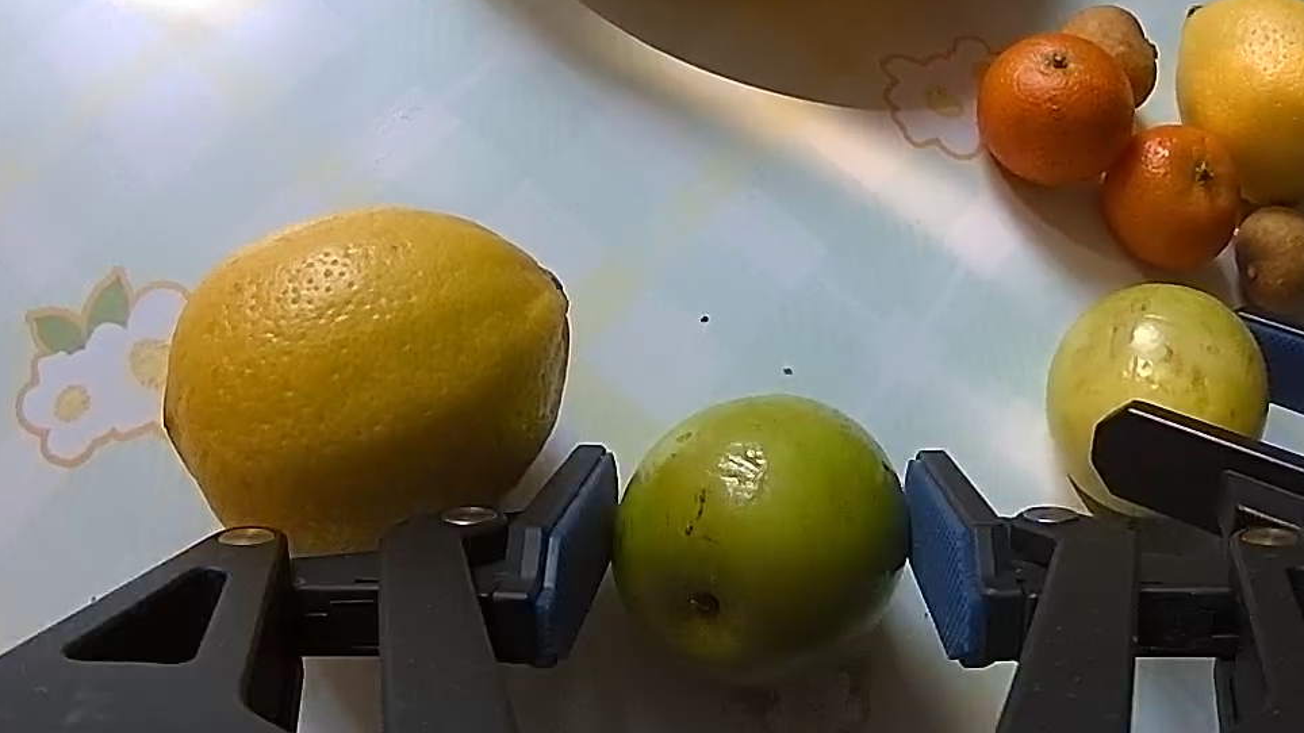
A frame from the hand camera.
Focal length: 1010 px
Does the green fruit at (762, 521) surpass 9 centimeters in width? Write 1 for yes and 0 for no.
0
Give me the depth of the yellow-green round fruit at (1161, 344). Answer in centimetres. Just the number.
18.0
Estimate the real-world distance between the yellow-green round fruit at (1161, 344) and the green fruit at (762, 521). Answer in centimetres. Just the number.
9.5
